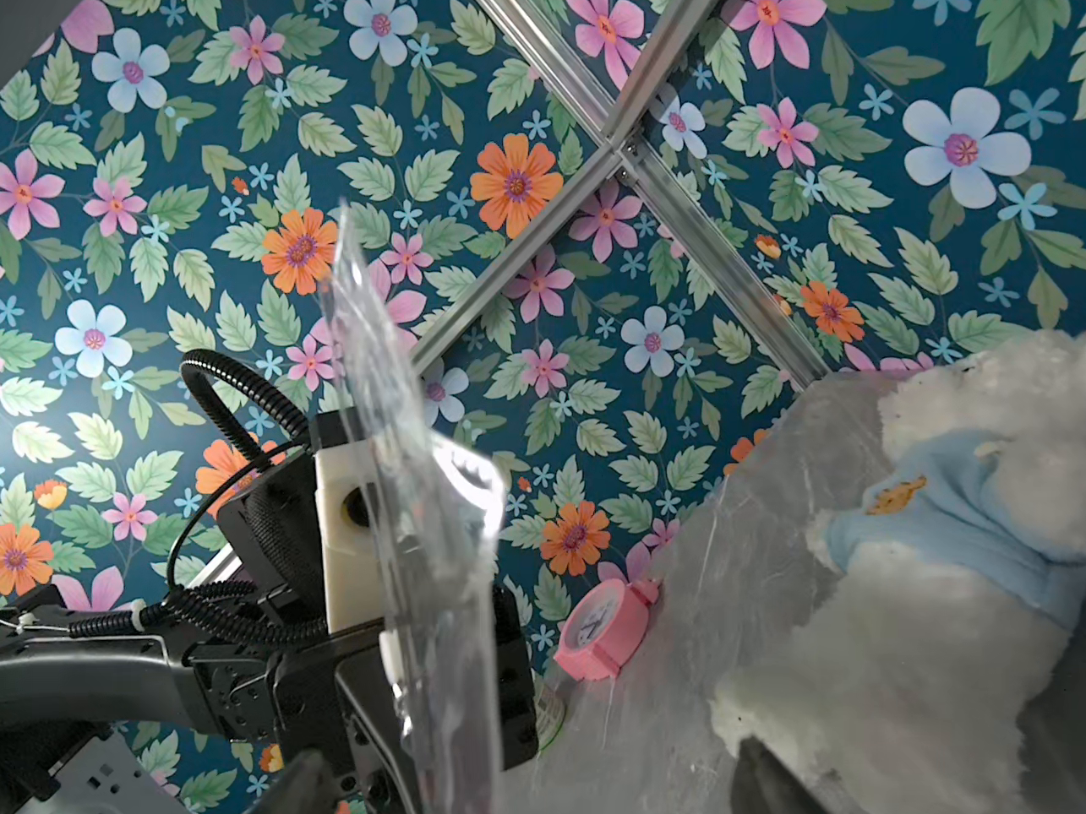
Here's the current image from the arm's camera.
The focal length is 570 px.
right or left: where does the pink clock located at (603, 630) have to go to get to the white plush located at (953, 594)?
right

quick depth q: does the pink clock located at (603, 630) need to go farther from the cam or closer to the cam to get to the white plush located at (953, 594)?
closer

